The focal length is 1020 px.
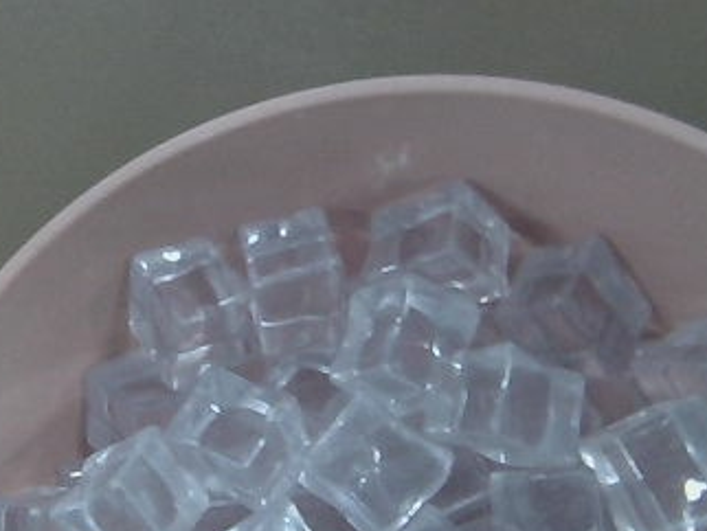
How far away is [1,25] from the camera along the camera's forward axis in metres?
0.32

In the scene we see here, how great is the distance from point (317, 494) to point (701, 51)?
17.7 cm

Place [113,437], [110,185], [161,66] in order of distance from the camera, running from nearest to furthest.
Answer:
1. [110,185]
2. [113,437]
3. [161,66]

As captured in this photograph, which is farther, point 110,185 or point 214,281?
point 214,281

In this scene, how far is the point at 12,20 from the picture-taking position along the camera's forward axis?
0.32 m

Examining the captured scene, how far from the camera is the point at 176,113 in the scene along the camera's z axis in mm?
309

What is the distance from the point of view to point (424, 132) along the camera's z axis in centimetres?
20.8

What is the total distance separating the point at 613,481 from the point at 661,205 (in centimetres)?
5.5

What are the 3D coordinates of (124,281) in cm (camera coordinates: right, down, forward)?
(-4.9, 0.4, 21.5)

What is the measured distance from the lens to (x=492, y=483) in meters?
0.21

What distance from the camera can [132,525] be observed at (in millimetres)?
205

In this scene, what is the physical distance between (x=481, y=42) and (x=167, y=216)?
13.8cm

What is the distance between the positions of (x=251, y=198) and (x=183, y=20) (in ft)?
0.42

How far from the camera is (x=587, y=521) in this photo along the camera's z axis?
0.21 m

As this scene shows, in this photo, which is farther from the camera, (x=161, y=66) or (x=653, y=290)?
(x=161, y=66)

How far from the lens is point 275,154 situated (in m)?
0.20

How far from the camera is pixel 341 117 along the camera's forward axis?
0.20m

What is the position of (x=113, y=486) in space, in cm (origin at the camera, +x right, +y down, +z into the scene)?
(-5.0, 4.6, 20.7)

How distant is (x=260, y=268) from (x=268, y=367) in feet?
0.07

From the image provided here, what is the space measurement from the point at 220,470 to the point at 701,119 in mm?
172

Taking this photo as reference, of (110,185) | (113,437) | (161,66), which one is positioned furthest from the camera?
(161,66)

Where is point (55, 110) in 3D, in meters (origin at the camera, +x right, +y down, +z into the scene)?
(-0.093, -0.049, 0.313)

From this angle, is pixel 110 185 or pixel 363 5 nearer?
pixel 110 185
